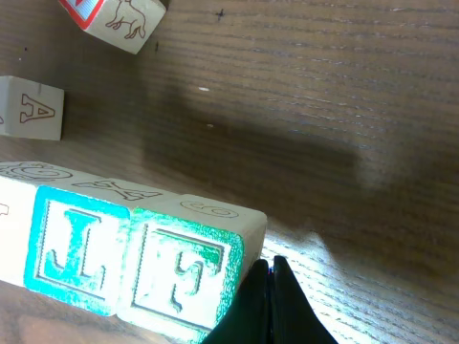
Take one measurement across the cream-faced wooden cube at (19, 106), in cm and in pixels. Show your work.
True size: about 3.0 cm
Edges: (16, 136), (22, 79)
Apparent size = sqrt((22 - 16)^2 + (136 - 79)^2) = 57 px
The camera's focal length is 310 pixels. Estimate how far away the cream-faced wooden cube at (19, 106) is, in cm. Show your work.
Distance from the camera = focal length * true size / apparent size = 310 * 3.0 / 57 = 16.3 cm
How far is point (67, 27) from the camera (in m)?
0.183
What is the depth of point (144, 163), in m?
0.157
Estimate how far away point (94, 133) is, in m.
0.172
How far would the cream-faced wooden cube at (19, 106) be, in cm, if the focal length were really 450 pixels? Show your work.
Distance from the camera = focal length * true size / apparent size = 450 * 3.0 / 57 = 23.7 cm
